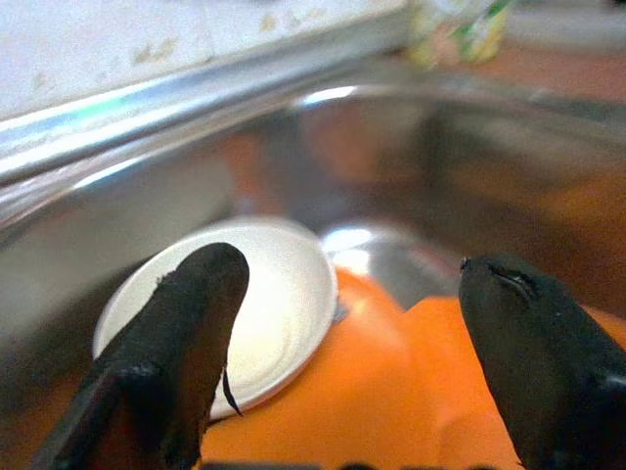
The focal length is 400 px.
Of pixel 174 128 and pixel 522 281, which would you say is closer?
pixel 522 281

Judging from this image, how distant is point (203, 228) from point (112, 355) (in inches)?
10.16

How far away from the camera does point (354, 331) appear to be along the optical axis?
296 millimetres

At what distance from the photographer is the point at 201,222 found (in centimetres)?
30.8

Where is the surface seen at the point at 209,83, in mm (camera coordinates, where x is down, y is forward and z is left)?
(-130, 334, 91)

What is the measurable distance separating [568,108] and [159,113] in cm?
29.0

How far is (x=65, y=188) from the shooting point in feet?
0.821

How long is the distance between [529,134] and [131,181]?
0.267 metres

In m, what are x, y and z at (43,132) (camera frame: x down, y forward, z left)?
(-0.076, 0.285, 0.198)

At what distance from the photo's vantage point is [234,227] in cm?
31.7

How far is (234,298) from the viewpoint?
0.094m

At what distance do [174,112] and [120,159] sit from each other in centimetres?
6.6

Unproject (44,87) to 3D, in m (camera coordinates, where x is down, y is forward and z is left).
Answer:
(-0.113, 0.295, 0.205)

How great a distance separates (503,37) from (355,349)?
0.332m

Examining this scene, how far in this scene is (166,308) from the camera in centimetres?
6.9

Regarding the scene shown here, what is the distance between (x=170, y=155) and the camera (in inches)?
10.98

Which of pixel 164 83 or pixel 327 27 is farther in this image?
pixel 327 27

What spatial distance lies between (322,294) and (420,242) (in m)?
0.129

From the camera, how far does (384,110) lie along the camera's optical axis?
321mm

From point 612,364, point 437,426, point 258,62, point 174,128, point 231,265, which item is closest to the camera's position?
point 612,364

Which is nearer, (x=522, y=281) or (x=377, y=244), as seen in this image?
(x=522, y=281)

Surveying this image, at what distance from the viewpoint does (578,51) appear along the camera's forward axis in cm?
33.7

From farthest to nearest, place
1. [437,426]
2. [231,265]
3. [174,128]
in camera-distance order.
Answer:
[174,128] → [437,426] → [231,265]
